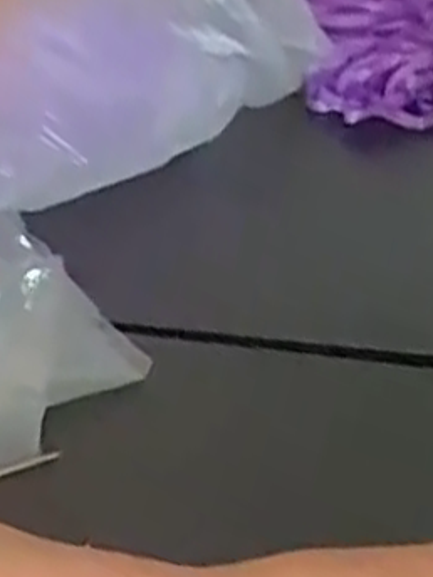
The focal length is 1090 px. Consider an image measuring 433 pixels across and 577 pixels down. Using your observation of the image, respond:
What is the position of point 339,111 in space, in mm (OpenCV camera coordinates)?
(84, -119, 771)

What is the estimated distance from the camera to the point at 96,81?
27.78 inches

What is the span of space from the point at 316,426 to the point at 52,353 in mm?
136

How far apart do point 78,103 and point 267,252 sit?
26.3cm

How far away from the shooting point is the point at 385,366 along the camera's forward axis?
51.0cm

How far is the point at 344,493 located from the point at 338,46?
40.5cm

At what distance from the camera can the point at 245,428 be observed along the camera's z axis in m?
0.542

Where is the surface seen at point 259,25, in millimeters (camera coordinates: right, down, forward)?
(27, -170, 747)

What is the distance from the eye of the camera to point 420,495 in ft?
1.760

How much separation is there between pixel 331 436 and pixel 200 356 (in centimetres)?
7.6

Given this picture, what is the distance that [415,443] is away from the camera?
0.524 m

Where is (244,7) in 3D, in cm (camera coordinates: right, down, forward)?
(1.7, -18.1, 74.4)

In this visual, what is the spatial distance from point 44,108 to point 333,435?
0.286 meters

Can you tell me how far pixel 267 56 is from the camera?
2.462 feet

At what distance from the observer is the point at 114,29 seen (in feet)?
2.311

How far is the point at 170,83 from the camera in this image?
70.6 centimetres

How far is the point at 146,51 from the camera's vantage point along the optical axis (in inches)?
27.60

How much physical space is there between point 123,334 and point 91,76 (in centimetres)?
22.8
